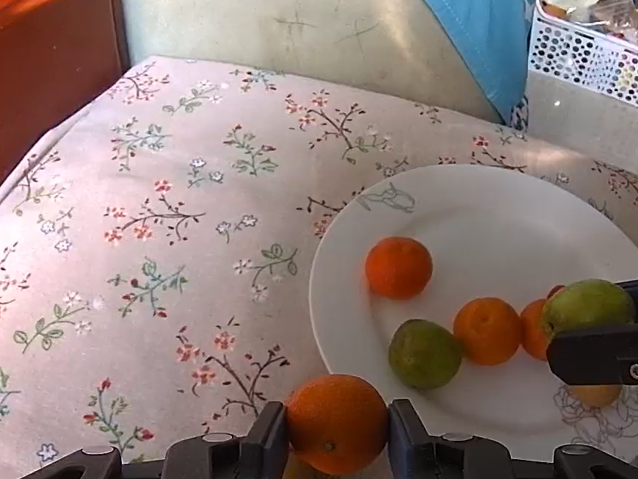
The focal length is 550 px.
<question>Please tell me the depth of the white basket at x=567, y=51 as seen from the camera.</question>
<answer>109.1 centimeters.</answer>
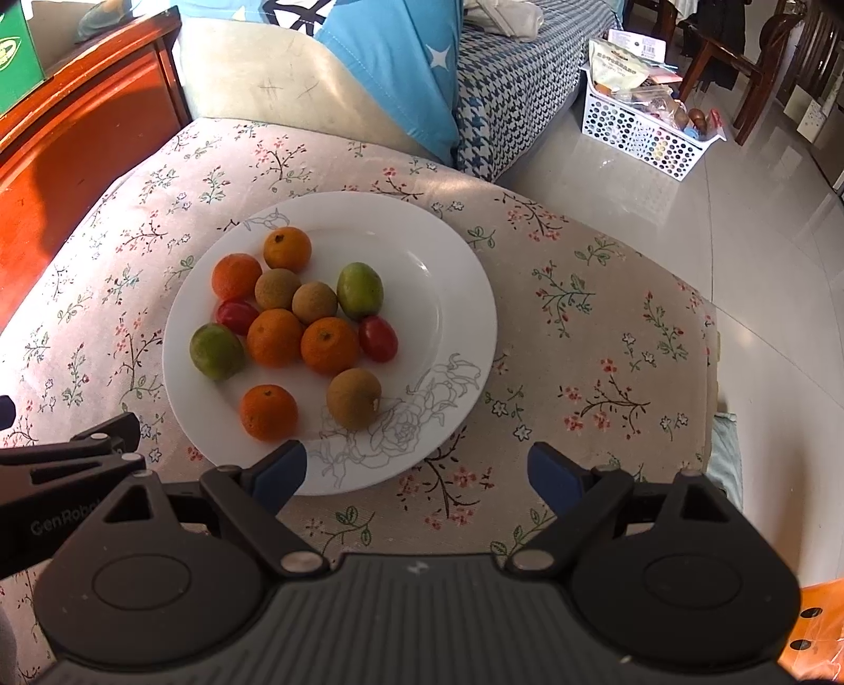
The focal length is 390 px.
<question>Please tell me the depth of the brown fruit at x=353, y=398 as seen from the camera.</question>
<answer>18.3 centimeters.</answer>
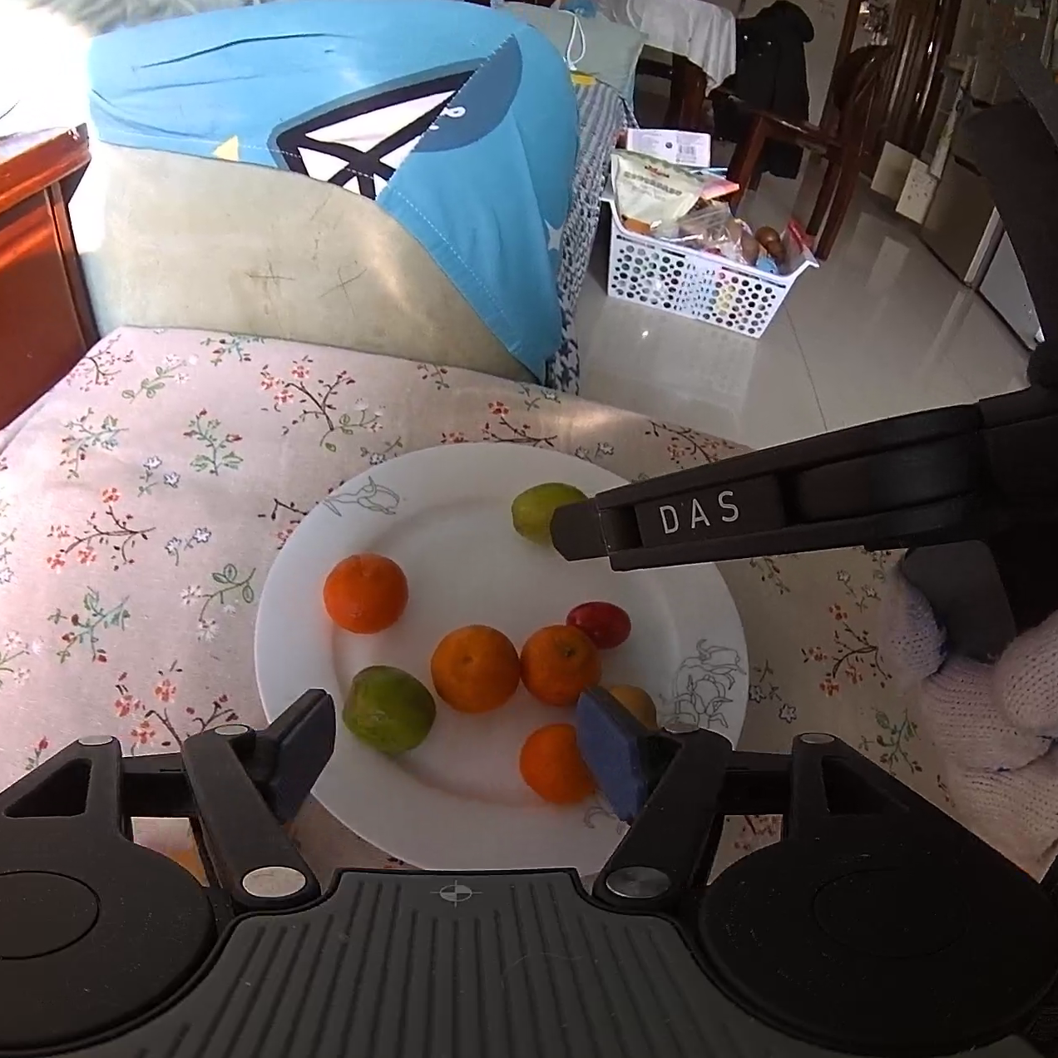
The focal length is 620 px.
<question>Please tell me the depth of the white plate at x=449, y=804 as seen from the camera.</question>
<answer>20.5 centimeters.</answer>
